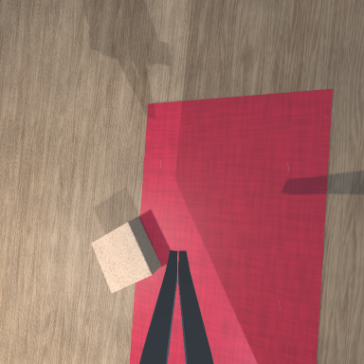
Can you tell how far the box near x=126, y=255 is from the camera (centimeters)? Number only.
25.3

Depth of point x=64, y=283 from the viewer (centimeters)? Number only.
32.3

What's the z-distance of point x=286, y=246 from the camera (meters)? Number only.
0.231

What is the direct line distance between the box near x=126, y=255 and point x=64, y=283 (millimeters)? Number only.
167

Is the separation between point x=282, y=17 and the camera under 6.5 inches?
no

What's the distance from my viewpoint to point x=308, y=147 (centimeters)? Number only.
22.8

